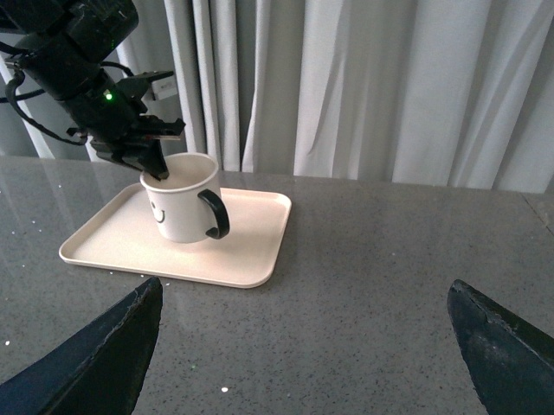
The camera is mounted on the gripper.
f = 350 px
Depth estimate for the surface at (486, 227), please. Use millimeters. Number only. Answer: 536
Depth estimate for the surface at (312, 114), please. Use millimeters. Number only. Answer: 600
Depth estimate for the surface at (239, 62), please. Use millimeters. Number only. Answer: 598
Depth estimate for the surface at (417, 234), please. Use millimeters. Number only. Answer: 522
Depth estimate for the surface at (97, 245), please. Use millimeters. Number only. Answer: 501
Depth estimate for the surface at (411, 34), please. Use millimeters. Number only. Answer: 527
